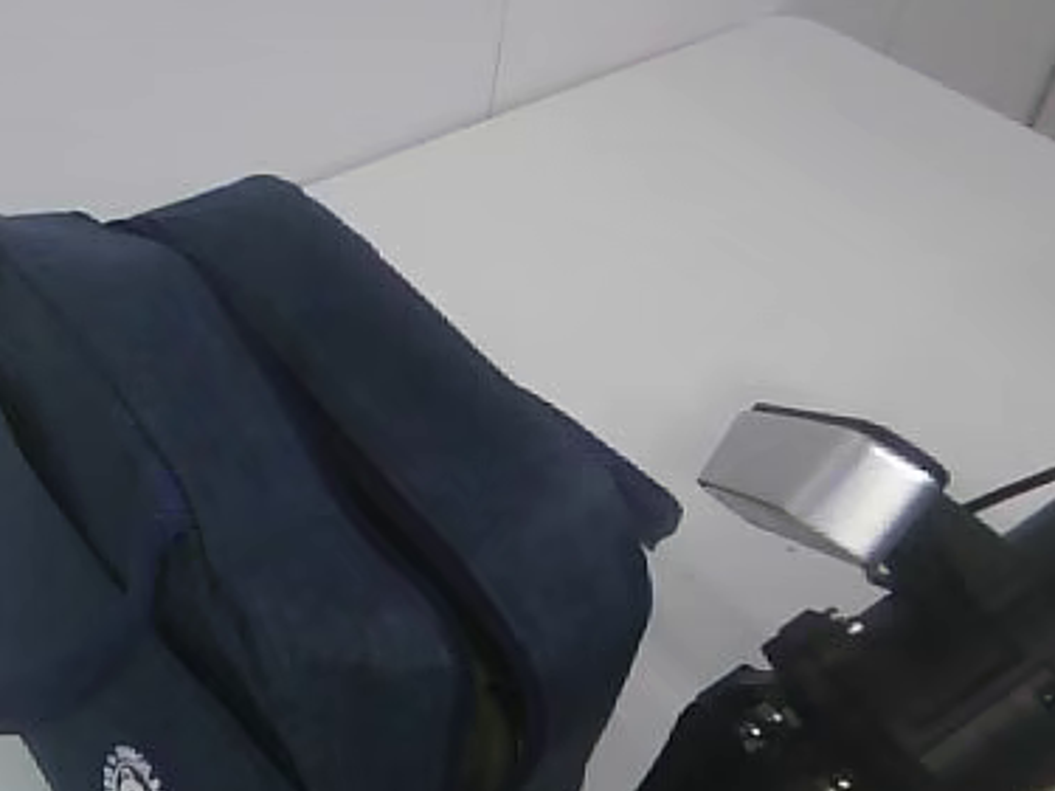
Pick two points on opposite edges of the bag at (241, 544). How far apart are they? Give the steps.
Real span: about 17.3 cm
Edge pixels: (49, 776), (434, 313)
Span in the image = sqrt((434 - 49)^2 + (776 - 313)^2) = 602 px
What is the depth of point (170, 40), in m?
0.636
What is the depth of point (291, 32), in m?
0.679
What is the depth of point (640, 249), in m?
0.727
